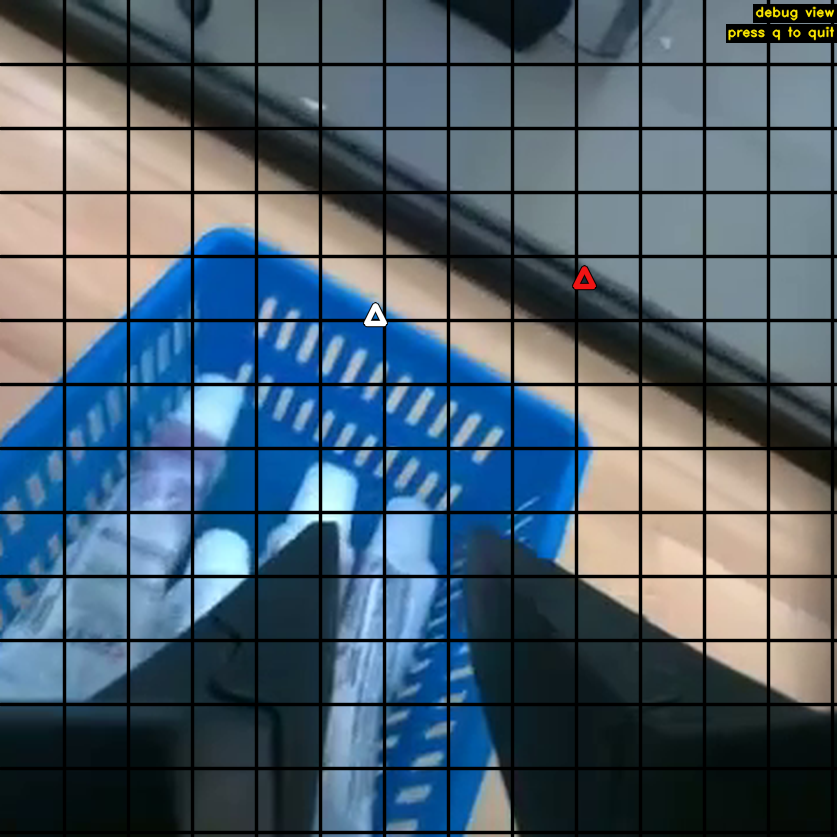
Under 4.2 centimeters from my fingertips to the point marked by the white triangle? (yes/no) no
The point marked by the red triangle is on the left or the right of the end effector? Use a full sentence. Aligning the TCP with the point marked by the red triangle requires a shift to the right.
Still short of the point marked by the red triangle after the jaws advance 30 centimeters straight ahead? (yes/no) no
